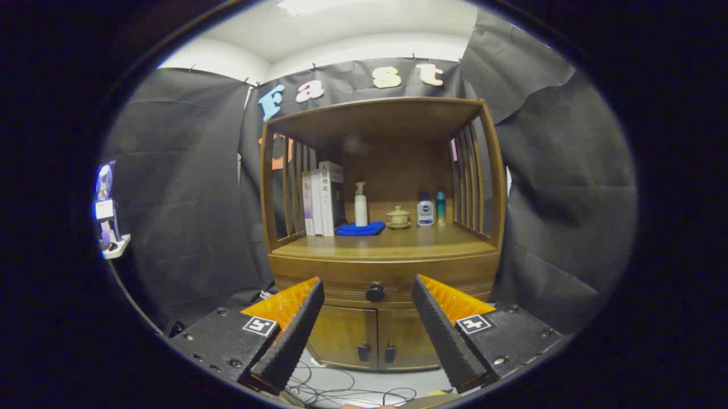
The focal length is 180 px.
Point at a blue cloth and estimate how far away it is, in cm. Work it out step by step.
Pixel: (347, 230)
Opposite edges: (335, 231), (383, 227)
Size in the image = √((383 - 335)² + (231 - 227)²) = 48 px
True size ≈ 15.8 cm
Distance from the camera = focal length · true size / size in the image = 180 · 15.8 / 48 = 59.2 cm
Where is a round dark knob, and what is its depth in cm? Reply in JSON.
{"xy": [375, 293], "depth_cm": 31.1}
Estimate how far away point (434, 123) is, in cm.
46.6
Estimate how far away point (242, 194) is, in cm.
101.2
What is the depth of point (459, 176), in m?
0.554
